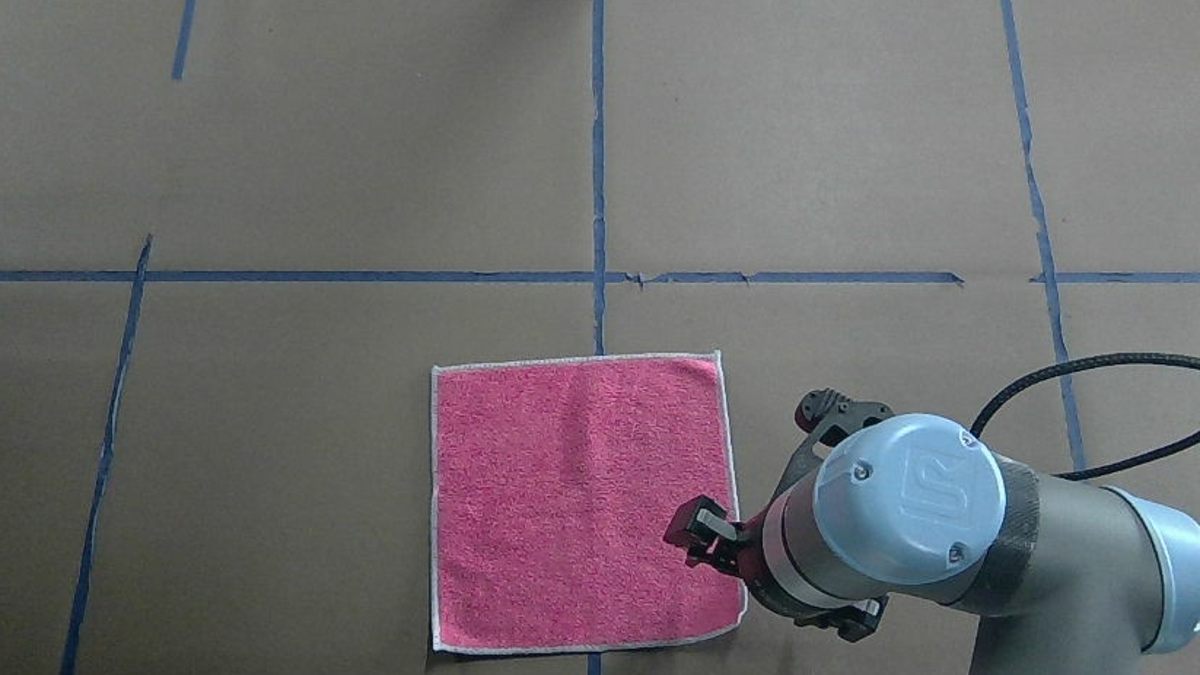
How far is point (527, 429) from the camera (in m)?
0.845
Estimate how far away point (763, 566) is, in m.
0.604
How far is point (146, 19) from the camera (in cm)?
99.1
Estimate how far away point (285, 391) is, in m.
0.857
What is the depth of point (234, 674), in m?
0.774
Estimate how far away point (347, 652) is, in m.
0.786
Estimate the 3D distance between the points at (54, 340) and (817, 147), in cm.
69.4
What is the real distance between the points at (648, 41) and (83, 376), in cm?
59.4
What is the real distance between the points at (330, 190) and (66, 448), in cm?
31.3
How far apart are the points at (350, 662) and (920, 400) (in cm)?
50.8
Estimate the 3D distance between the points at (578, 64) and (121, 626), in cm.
63.3
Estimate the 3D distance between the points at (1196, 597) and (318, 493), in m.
0.621
